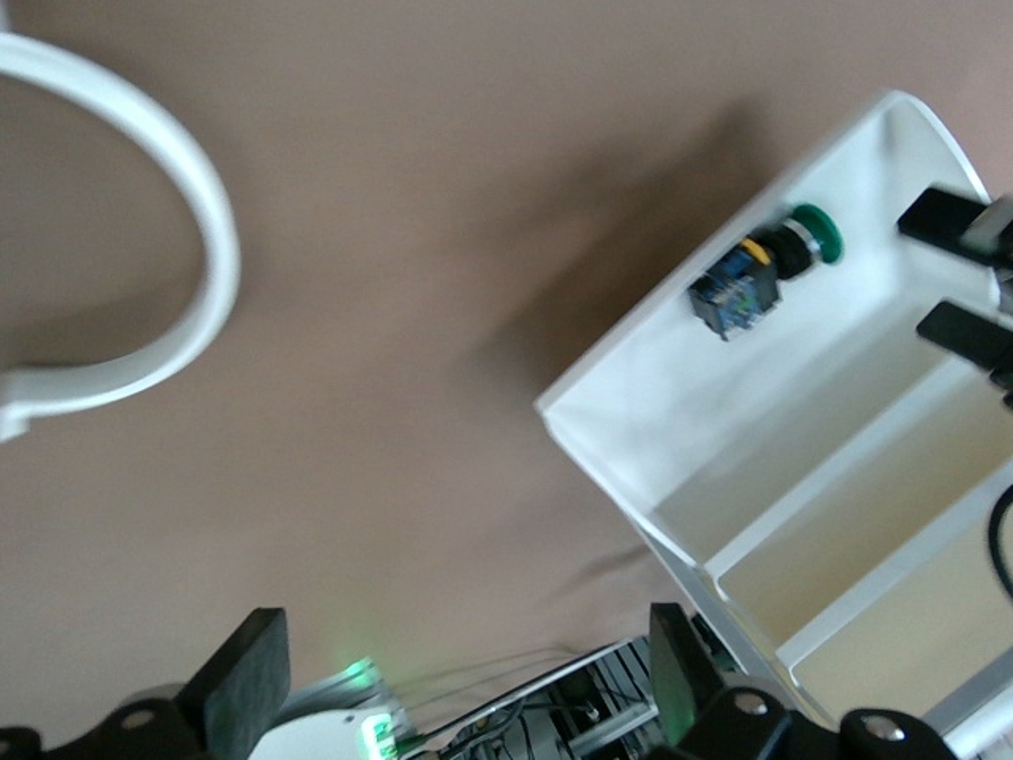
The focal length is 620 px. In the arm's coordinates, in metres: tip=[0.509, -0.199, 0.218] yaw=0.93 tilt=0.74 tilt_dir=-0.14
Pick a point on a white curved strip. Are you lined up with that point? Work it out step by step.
White curved strip: at (65, 388)
Going straight down, the gripper lands at: (312, 247)
Offset right in the picture ≈ -0.131 m
Offset up in the picture ≈ -0.038 m
Picture right, in the arm's axes = (cos(yaw), sin(yaw)) = (cos(0.93), sin(0.93)) = (0.598, 0.802)
Picture up, in the arm's axes = (-sin(yaw), cos(yaw)) = (-0.802, 0.598)
Move = offset right * picture right + offset up * picture up = -0.131 * (0.598, 0.802) + (-0.038) * (-0.802, 0.598) = (-0.048, -0.128) m
Goal = tip + move = (0.509, -0.199) + (-0.048, -0.128) = (0.461, -0.327) m
Distance to move = sqrt((-0.048)^2 + (-0.128)^2) = 0.137 m
Lined up (within 0.02 m)? 0.137 >= 0.02, so no
